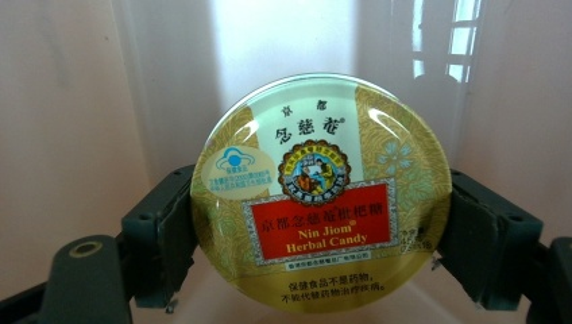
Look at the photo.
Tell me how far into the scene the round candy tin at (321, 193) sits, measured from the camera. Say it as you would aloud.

Seven centimetres

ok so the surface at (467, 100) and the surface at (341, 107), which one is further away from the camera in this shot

The surface at (467, 100)

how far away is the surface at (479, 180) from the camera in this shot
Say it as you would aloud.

Fourteen centimetres

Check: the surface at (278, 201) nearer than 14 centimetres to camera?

Yes

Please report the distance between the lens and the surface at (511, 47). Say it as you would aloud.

Twelve centimetres

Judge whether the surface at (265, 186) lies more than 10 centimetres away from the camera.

No

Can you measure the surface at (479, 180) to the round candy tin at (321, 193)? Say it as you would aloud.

Eleven centimetres

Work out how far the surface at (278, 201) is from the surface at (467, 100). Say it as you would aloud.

Ten centimetres

